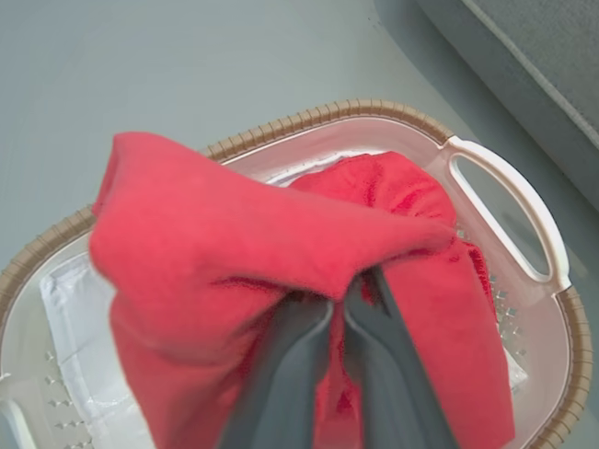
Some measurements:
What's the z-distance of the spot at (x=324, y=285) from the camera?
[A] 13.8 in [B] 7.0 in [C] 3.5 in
C
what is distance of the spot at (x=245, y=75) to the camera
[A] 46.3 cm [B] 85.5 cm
A
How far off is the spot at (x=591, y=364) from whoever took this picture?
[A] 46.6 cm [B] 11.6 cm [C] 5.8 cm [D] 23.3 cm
D
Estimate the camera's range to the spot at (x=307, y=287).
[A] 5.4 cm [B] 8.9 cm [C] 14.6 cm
B
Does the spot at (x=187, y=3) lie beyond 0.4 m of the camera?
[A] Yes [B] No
A
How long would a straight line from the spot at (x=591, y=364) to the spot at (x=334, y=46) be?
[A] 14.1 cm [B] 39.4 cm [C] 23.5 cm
B
